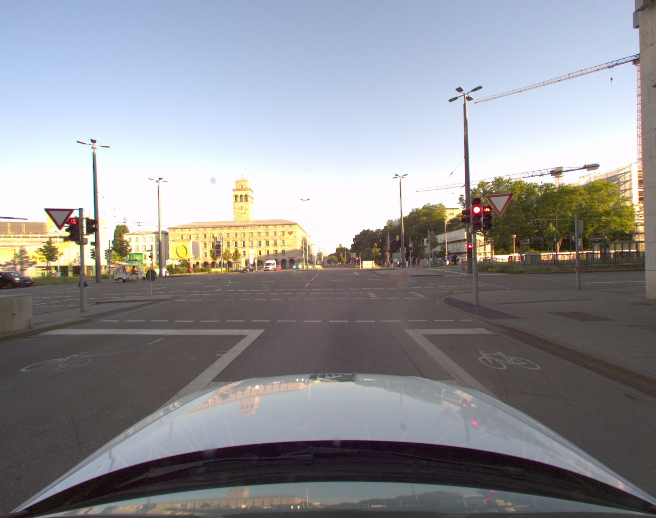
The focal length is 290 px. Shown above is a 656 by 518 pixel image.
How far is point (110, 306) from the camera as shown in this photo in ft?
37.9

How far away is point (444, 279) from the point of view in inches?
799

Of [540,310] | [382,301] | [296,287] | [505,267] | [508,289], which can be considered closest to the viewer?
[540,310]

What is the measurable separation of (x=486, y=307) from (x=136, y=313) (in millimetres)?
11127

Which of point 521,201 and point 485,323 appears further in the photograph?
point 521,201

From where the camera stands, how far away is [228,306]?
10566 mm

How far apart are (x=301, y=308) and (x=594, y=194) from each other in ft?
267

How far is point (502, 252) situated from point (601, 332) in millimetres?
79476

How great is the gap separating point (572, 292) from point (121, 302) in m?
19.2

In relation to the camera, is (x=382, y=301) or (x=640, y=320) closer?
(x=640, y=320)

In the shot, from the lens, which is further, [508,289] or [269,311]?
[508,289]

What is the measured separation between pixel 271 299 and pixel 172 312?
398 centimetres

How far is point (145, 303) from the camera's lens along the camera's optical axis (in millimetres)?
11655

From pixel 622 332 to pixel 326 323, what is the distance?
6.09 metres

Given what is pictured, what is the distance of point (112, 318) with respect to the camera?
8322mm

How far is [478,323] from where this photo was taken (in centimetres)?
723

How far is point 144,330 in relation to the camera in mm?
6811

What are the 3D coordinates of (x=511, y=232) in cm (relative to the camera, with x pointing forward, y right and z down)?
(7381, 4641, -664)

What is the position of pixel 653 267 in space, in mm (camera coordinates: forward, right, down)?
(9643, 10771, 273)

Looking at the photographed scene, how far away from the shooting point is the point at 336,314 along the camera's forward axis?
8.68m

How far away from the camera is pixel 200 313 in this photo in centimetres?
902

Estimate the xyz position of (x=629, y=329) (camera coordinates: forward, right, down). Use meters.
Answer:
(6.06, 6.29, 1.46)

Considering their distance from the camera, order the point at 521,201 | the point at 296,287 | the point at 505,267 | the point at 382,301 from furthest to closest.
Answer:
the point at 521,201 → the point at 505,267 → the point at 296,287 → the point at 382,301
